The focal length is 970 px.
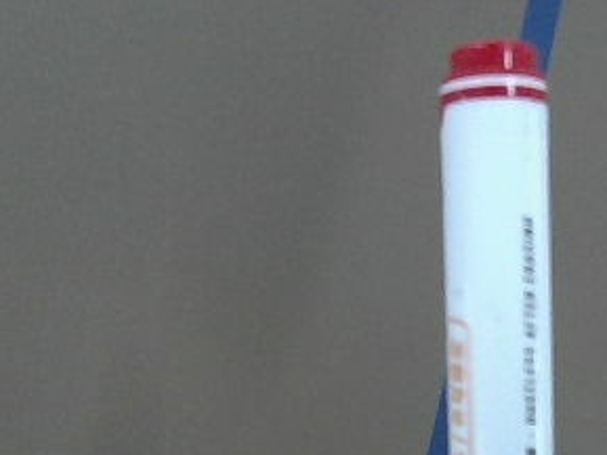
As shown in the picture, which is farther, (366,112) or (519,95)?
(366,112)

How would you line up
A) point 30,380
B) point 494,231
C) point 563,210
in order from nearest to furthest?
point 494,231, point 563,210, point 30,380

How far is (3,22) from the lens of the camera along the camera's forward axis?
321 mm

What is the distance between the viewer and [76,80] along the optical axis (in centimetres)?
31.5

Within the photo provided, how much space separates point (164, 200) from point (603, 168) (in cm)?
13.2

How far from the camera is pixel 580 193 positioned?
284mm

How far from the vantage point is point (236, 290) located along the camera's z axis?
0.976 ft

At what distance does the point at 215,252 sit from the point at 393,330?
0.059 m

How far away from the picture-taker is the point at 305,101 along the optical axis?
0.990 ft

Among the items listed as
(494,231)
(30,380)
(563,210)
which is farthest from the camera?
(30,380)

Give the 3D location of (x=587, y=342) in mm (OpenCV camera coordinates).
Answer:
(83, 34, 277)

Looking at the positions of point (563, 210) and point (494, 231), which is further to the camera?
point (563, 210)

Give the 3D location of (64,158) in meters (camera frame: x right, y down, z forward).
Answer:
(-0.072, -0.020, 0.312)

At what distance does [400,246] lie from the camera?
0.291 m

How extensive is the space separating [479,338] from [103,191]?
0.694ft

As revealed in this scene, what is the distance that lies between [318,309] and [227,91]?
72 millimetres

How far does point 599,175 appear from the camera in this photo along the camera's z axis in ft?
0.930

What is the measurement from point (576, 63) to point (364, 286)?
0.092 meters

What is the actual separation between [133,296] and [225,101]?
65 millimetres

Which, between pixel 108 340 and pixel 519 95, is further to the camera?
pixel 108 340

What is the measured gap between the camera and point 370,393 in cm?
28.6

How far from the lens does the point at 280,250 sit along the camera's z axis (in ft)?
0.974

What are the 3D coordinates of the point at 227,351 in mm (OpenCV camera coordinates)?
(-22, 37, 295)
